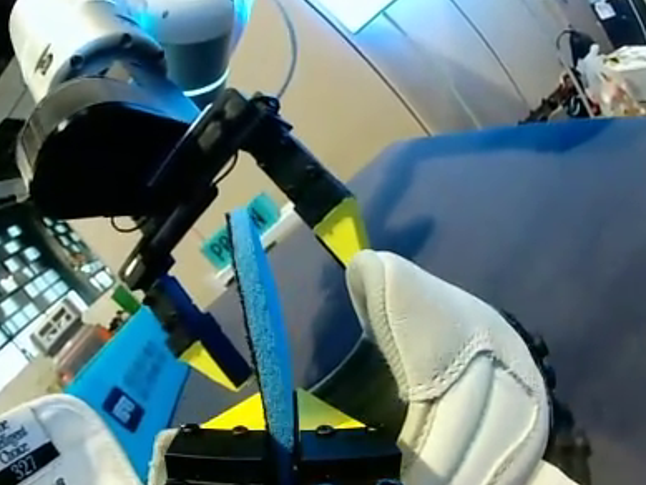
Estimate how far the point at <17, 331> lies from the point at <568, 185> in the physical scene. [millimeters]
That's roughly 7387 millimeters.
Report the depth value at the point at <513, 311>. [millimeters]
It's 197 millimeters away.
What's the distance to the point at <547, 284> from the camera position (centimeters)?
Around 19.0 centimeters.
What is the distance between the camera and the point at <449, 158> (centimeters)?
Depth: 49.8 centimeters.
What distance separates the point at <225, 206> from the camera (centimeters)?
That's 221.9 centimeters.
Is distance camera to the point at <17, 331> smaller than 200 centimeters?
no
